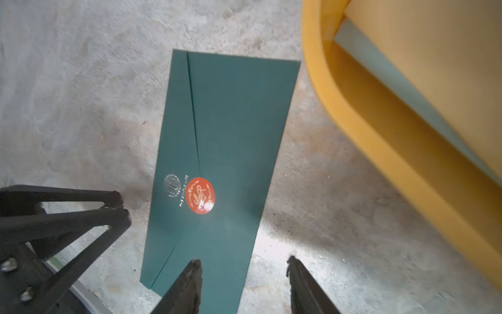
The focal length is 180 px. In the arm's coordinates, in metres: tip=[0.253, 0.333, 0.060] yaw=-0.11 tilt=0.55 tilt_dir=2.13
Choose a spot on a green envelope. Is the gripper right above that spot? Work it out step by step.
Green envelope: at (229, 97)
Going straight down, the gripper lands at: (266, 232)
Gap right in the picture ~ -0.031 m
Gap up in the picture ~ 0.101 m
Picture right, in the arm's axes = (cos(yaw), sin(yaw)) = (cos(-0.11), sin(-0.11)) = (0.994, -0.110)
Picture up, in the arm's axes = (-sin(yaw), cos(yaw)) = (0.110, 0.994)
Move = gap right * picture right + gap up * picture up = -0.031 * (0.994, -0.110) + 0.101 * (0.110, 0.994) = (-0.020, 0.104) m
New position = tip + move = (0.253, 0.333) + (-0.020, 0.104) = (0.233, 0.437) m
Length of the move = sqrt((-0.020)**2 + 0.104**2) = 0.106 m
Lined up (within 0.02 m)? 0.106 >= 0.02, so no
